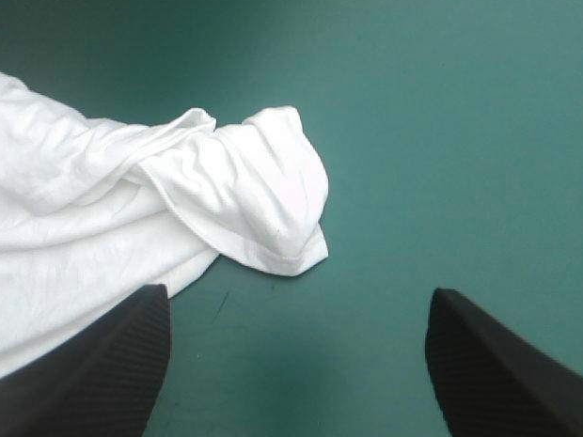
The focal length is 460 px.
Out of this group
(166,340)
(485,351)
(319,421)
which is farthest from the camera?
(319,421)

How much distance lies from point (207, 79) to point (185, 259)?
0.535 feet

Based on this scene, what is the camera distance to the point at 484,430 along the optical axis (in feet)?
0.304

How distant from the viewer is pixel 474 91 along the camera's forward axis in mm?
411

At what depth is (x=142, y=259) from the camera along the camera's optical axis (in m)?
0.365

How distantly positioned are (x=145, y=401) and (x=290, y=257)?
24.7 centimetres

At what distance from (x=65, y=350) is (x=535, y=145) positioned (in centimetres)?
40.9

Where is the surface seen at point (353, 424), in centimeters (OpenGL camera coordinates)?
(4.4, -14.7, -34.2)

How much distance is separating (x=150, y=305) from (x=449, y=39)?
40.8 centimetres

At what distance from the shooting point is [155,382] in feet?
0.374

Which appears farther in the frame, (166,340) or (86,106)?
(86,106)

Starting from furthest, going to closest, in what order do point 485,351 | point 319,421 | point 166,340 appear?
point 319,421 → point 166,340 → point 485,351

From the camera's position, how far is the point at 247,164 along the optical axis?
0.377 m

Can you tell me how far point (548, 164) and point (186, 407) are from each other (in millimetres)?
348

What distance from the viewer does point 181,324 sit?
0.358 meters

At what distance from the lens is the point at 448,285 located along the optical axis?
14.47 inches

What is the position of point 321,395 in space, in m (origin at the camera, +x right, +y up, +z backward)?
(0.022, -0.129, -0.347)

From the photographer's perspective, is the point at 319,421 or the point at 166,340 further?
the point at 319,421

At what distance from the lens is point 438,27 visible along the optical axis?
1.402 ft

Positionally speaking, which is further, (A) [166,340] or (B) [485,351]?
(A) [166,340]

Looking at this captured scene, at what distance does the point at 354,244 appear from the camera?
0.375m

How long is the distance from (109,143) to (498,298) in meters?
0.335

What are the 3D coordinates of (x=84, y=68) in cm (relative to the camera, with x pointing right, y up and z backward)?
(-18.4, 13.4, -41.1)
